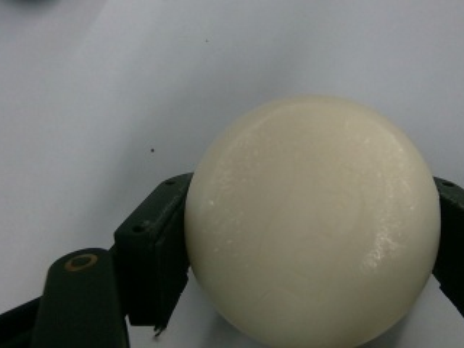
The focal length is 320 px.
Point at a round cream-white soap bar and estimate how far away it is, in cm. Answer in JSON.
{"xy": [312, 208], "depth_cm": 6.9}
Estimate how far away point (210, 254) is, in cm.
7.1
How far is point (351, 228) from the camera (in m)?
0.067
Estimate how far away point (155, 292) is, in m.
0.068
